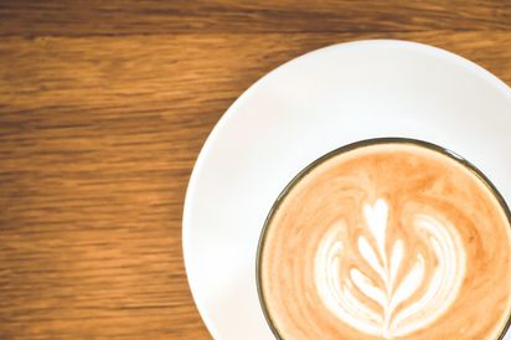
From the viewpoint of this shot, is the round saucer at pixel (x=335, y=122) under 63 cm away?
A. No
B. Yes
B.
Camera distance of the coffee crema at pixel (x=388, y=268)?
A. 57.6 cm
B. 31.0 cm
B.
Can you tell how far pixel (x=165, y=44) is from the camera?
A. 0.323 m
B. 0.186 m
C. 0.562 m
A.
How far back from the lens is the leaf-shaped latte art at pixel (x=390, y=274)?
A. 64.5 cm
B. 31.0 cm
B.
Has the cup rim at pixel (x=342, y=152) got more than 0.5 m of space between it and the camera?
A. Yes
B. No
B.
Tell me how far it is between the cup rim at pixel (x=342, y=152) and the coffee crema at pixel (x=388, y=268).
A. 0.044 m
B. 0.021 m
A.
